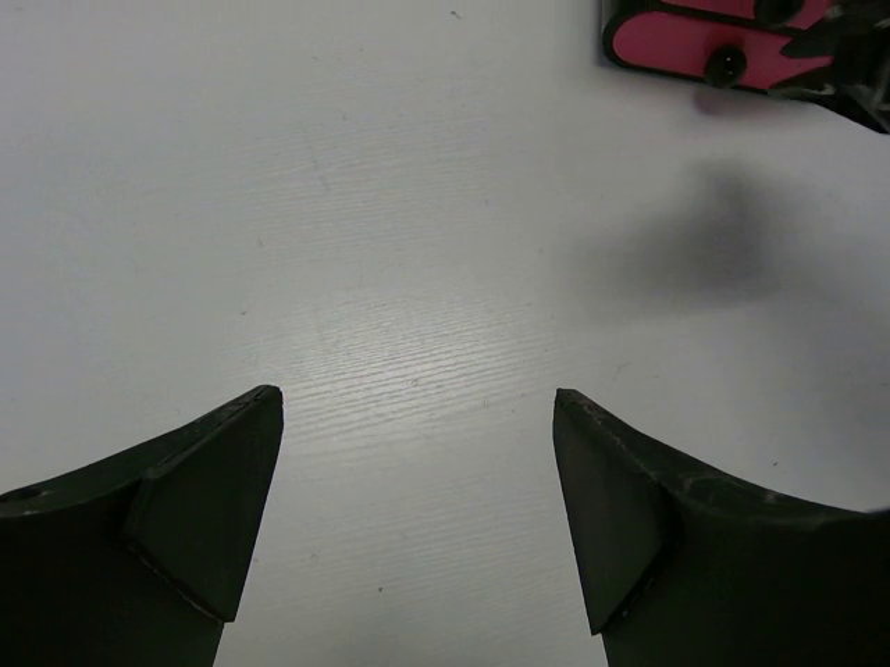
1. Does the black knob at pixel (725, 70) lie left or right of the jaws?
Right
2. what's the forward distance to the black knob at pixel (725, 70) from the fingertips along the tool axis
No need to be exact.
35 centimeters
